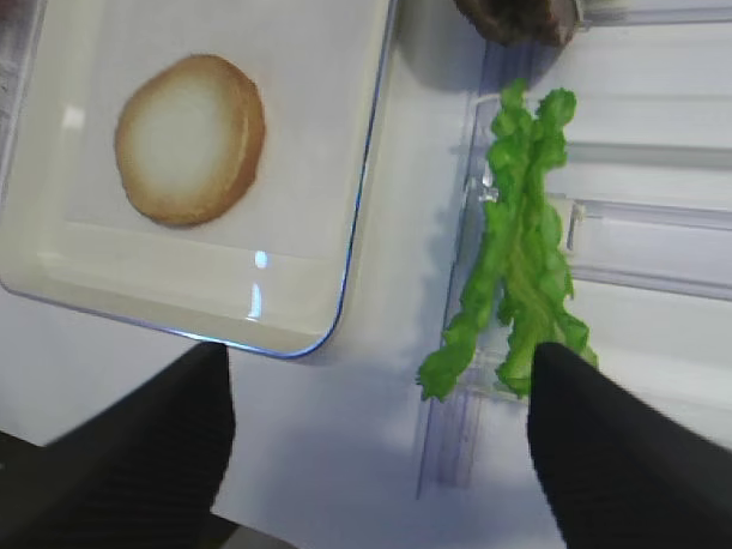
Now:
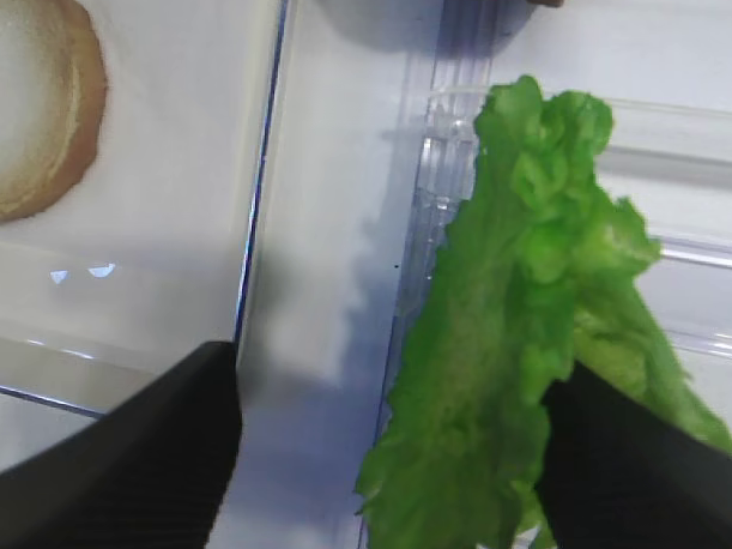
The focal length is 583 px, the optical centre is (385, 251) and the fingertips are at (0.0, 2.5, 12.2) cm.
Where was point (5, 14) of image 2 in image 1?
[204, 89]
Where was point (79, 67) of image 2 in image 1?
[249, 118]
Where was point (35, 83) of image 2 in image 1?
[219, 130]
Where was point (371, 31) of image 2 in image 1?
[444, 80]
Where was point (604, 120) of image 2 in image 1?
[569, 102]
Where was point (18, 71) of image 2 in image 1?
[209, 123]
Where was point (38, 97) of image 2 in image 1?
[221, 139]
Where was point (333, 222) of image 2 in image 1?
[415, 213]
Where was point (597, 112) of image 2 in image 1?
[565, 97]
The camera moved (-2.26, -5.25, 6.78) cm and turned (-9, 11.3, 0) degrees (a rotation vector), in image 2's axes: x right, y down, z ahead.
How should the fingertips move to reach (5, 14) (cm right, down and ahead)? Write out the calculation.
Same point in image 1: (204, 89)
Lens distortion: small
Corrected for the turn = (204, 89) rotated by (9, -11.3, 0) degrees = (51, -36)
Shift in y = -36 - 14 = -50 px
Pixels from centre = -36 - 251 = -287 px
Depth = (focal length * move down - pixels from centre * move ahead) / shift = (583 * (-5.25) - (-287) * 6.78) / (-50) = (-3060.75 - (-1945.86)) / (-50) = -1114.89 / (-50) = 22.3 cm
Right of the camera = (x - centre x) * depth / focal length = (5 - 385) * 22.3 / 583 = -14.5 cm
Down from the camera = (y - centre y) * depth / focal length = (14 - 251) * 22.3 / 583 = -9.1 cm
From the fingertips = (right, down, depth) - fingertips = (-14.5, -9.1, 22.3) - (0.0, 2.5, 12.2) = (-14.5, -11.6, 10.1) cm
Between the fingers? no
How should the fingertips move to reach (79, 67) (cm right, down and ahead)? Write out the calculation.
Same point in image 1: (249, 118)
Lens distortion: small
Corrected for the turn = (249, 118) rotated by (9, -11.3, 0) degrees = (109, 3)
Shift in y = 3 - 67 = -64 px
Pixels from centre = 3 - 251 = -248 px
Depth = (focal length * move down - pixels from centre * move ahead) / shift = (583 * (-5.25) - (-248) * 6.78) / (-64) = (-3060.75 - (-1681.44)) / (-64) = -1379.31 / (-64) = 21.6 cm
Right of the camera ≈ -11.2 cm
Down from the camera ≈ -6.7 cm
From the fingertips = (right, down, depth) - fingertips = (-11.2, -6.7, 21.6) - (0.0, 2.5, 12.2) = (-11.2, -9.2, 9.4) cm
Between the fingers? no
